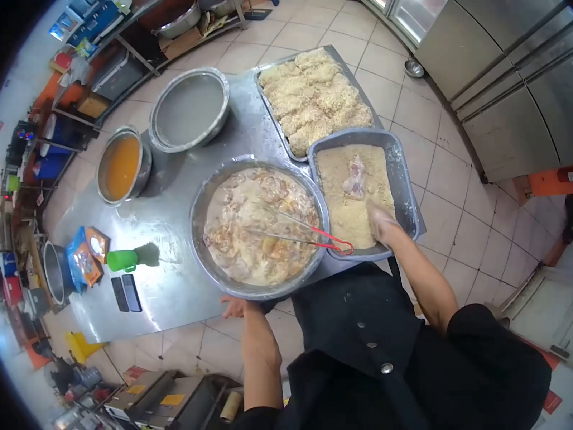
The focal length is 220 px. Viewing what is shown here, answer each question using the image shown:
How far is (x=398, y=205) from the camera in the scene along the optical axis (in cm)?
59.4

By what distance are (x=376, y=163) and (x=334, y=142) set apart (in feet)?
0.515

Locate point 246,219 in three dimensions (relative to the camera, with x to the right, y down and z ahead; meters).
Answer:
(-0.114, 0.014, 0.620)

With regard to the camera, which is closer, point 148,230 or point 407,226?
point 407,226

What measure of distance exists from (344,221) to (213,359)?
189.9cm

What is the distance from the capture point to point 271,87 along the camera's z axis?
62.1cm

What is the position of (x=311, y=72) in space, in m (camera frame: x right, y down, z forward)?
(0.067, -0.463, 0.601)

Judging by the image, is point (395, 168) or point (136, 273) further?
point (136, 273)

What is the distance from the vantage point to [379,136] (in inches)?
21.68

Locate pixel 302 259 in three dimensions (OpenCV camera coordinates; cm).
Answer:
(4.3, 12.0, 58.5)

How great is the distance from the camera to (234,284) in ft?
1.911

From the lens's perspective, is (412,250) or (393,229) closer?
(412,250)

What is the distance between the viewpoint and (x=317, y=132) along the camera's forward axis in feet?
1.911

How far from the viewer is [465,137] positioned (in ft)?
4.641

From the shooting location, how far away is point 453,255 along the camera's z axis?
1402 millimetres

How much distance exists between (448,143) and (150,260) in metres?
2.217

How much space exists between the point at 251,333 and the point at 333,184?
443 mm

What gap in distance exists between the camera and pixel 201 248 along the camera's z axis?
23.68 inches

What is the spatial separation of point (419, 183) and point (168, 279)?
1706mm

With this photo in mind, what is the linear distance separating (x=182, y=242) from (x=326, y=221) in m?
0.525

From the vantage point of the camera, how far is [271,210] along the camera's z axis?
60.4 cm

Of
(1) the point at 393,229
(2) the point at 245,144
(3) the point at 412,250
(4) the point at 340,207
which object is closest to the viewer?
(3) the point at 412,250

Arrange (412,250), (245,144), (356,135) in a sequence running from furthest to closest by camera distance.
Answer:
(245,144), (356,135), (412,250)
